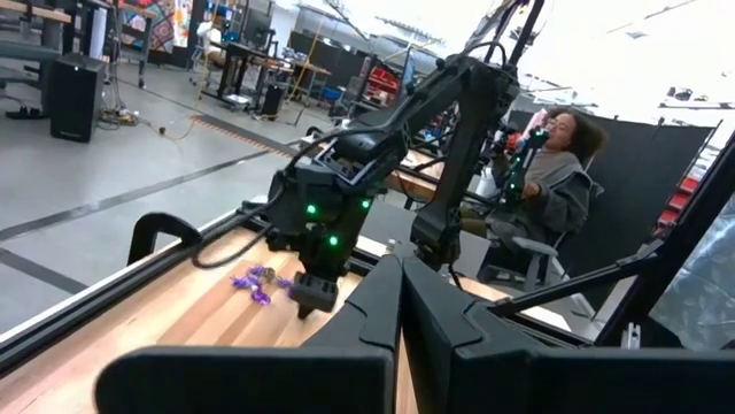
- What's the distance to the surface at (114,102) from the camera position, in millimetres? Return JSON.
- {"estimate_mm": 3739}
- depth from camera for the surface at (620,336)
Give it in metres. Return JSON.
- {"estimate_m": 0.651}
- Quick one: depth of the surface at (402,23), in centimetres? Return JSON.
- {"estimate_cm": 492.3}
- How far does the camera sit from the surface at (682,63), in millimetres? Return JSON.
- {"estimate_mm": 4011}
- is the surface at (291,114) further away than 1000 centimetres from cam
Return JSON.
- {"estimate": false}
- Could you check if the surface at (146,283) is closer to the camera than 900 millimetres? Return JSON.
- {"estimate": true}
